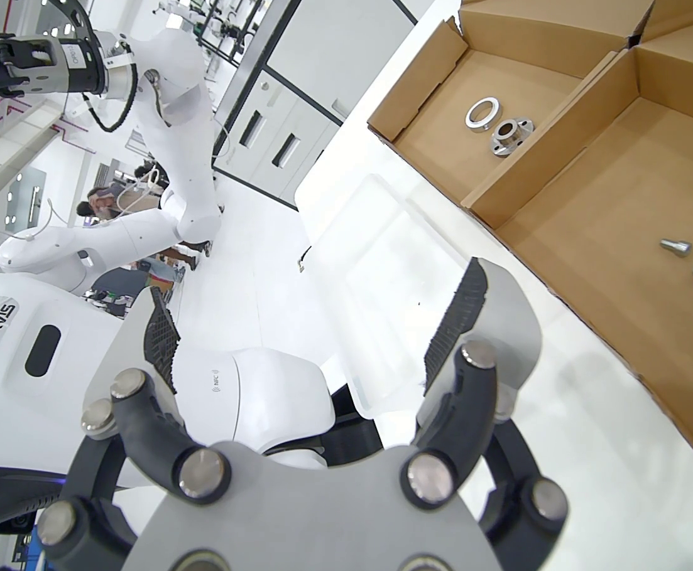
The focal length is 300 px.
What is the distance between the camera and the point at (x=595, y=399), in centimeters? 28.2
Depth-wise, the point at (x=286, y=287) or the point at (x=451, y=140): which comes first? point at (x=451, y=140)
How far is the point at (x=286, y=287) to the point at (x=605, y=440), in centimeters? 211.3
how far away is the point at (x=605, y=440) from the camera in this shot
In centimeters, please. 26.9
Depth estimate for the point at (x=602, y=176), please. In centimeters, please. 32.1
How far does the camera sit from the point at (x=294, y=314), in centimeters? 205.1
